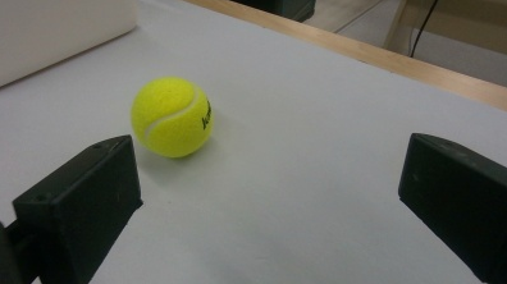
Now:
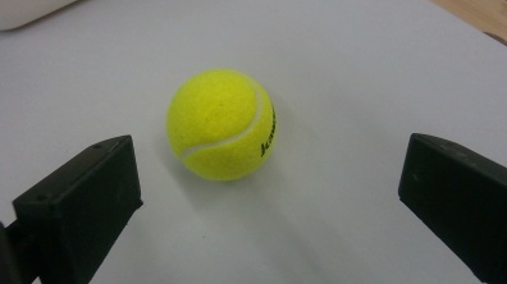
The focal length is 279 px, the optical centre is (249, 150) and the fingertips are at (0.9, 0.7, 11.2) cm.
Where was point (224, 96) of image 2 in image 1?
[171, 86]
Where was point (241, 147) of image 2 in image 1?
[187, 118]
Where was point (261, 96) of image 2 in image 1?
[197, 88]
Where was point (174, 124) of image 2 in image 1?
[138, 111]
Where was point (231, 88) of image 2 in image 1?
[175, 82]
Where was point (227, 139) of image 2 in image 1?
[176, 112]
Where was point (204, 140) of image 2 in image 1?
[160, 114]
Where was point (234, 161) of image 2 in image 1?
[184, 129]
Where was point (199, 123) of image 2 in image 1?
[155, 104]
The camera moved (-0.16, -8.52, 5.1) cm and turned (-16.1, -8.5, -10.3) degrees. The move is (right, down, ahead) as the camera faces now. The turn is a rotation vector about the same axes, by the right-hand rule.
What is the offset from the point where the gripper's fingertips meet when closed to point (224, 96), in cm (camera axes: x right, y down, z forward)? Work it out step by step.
Match in image 1: (171, 86)
Lens distortion: small
Corrected for the turn = (171, 86) rotated by (16.1, 8.5, 10.3) degrees = (229, -12)
Disparity in y = -12 - 96 = -108 px
Pixels from centre = -12 - 150 = -162 px
Depth = (focal length * move down - pixels from centre * move ahead) / disparity = (279 * (-8.52) - (-162) * 5.1) / (-108) = (-2377.08 - (-826.2)) / (-108) = -1550.88 / (-108) = 14.4 cm
Right of the camera = (x - centre x) * depth / focal length = (224 - 249) * 14.4 / 279 = -1.3 cm
Down from the camera = (y - centre y) * depth / focal length = (96 - 150) * 14.4 / 279 = -2.8 cm
From the fingertips = (right, down, depth) - fingertips = (-1.3, -2.8, 14.4) - (0.9, 0.7, 11.2) = (-2.2, -3.5, 3.2) cm
Between the fingers? no
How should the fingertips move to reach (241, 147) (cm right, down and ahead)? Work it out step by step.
Match in image 1: (187, 118)
Lens distortion: small
Corrected for the turn = (187, 118) rotated by (16.1, 8.5, 10.3) degrees = (241, 28)
Disparity in y = 28 - 147 = -119 px
Pixels from centre = 28 - 150 = -122 px
Depth = (focal length * move down - pixels from centre * move ahead) / disparity = (279 * (-8.52) - (-122) * 5.1) / (-119) = (-2377.08 - (-622.2)) / (-119) = -1754.88 / (-119) = 14.7 cm
Right of the camera = (x - centre x) * depth / focal length = (241 - 249) * 14.7 / 279 = -0.4 cm
Down from the camera = (y - centre y) * depth / focal length = (147 - 150) * 14.7 / 279 = -0.2 cm
From the fingertips = (right, down, depth) - fingertips = (-0.4, -0.2, 14.7) - (0.9, 0.7, 11.2) = (-1.3, -0.9, 3.5) cm
Between the fingers? no
